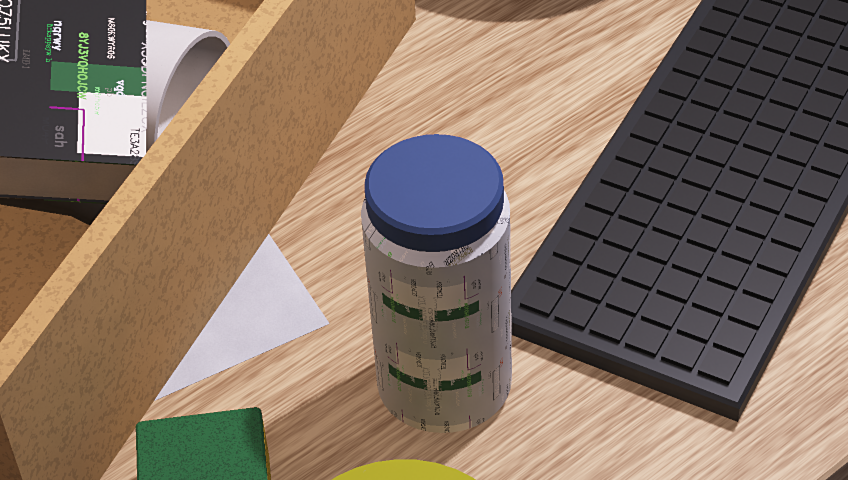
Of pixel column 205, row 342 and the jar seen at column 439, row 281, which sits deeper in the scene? Pixel column 205, row 342.
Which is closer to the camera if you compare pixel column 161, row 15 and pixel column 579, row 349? Pixel column 579, row 349.
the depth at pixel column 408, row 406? 0.902 meters.
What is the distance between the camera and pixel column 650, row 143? 1.023 meters.
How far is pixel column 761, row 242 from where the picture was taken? 0.968 meters.
